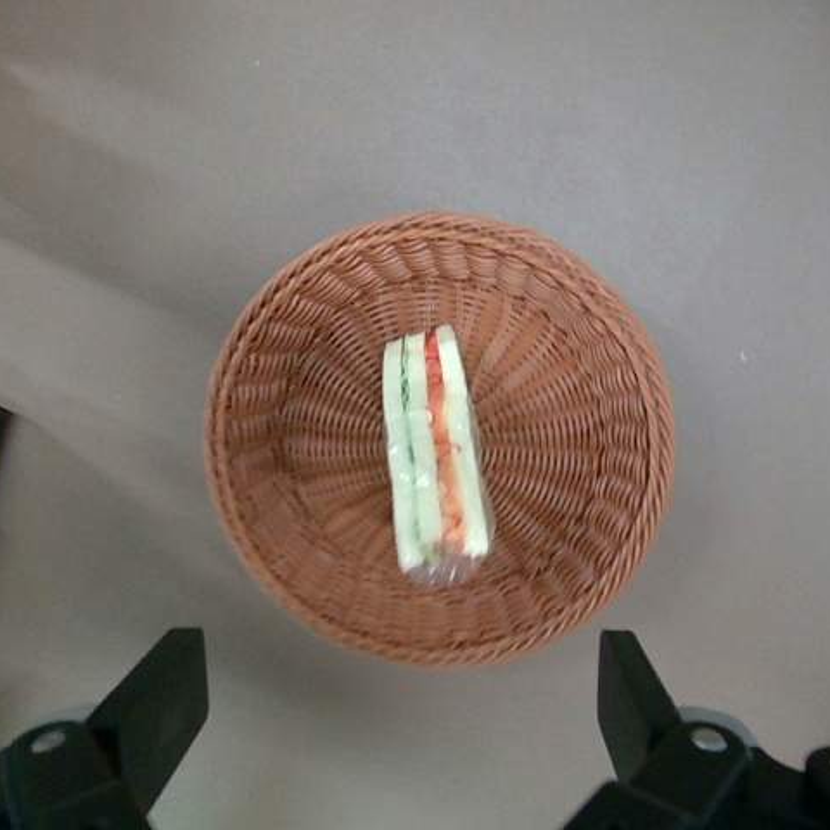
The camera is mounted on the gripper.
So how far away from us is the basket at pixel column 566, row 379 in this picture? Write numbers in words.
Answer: Forty-four centimetres.
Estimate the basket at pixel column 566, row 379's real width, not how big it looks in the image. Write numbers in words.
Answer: Twenty-nine centimetres.
